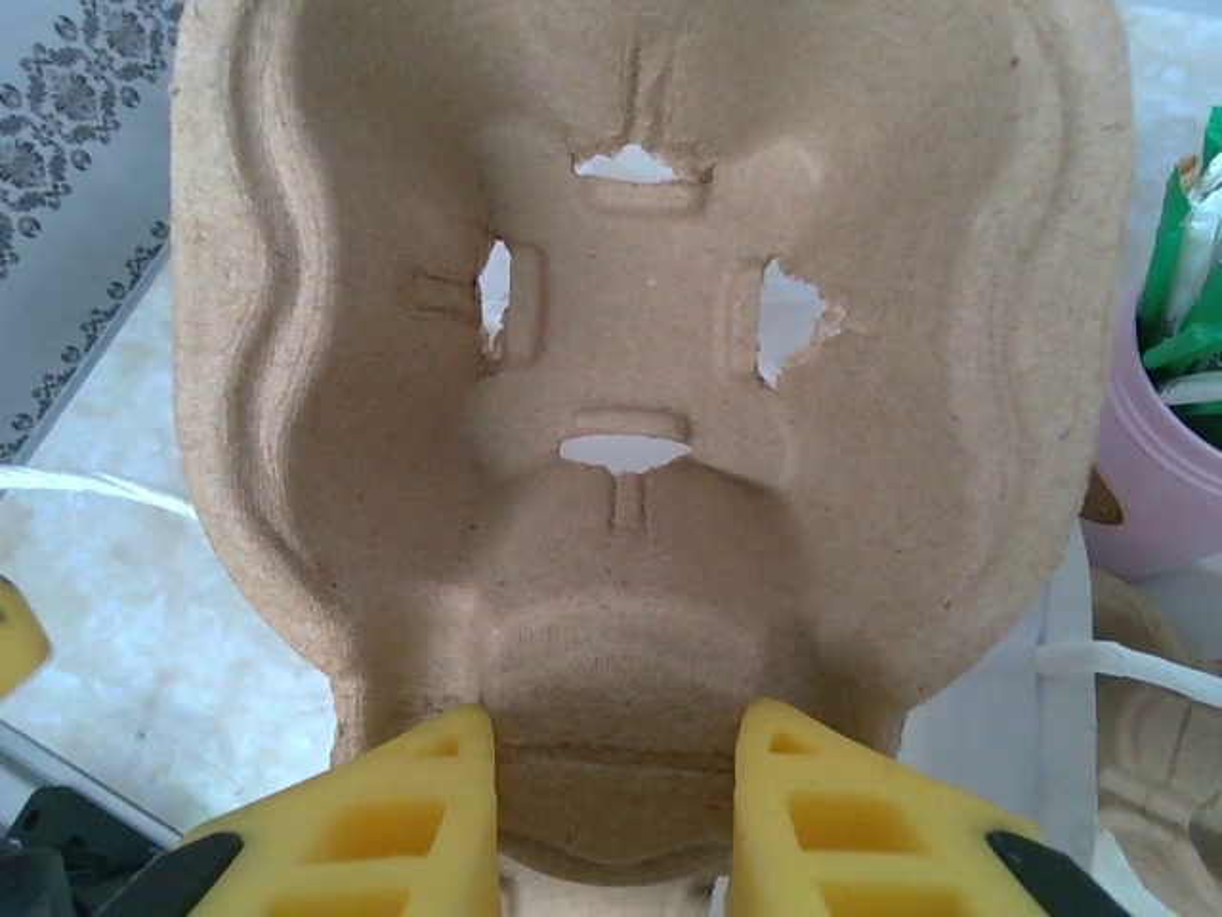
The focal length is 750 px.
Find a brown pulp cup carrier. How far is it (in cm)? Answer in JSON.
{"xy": [863, 516], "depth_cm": 9.8}
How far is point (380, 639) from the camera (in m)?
0.090
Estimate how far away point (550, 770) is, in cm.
8.7
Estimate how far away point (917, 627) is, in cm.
8.8
